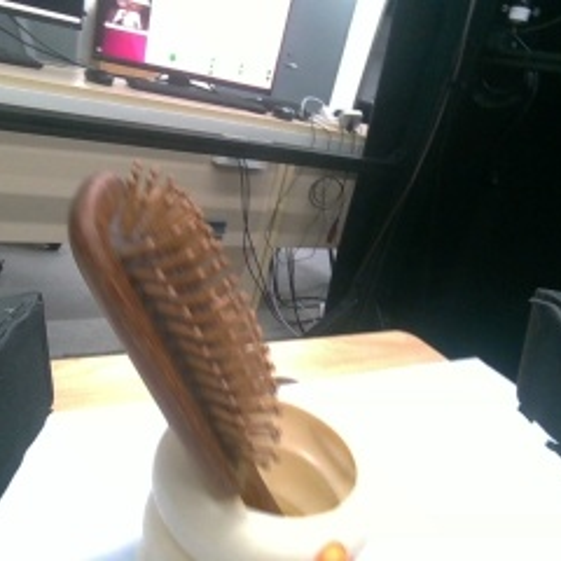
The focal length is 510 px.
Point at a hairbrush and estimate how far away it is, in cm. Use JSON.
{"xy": [150, 260], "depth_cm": 15.2}
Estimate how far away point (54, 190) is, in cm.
132.8
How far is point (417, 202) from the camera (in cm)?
135.7
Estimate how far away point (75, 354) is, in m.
1.49
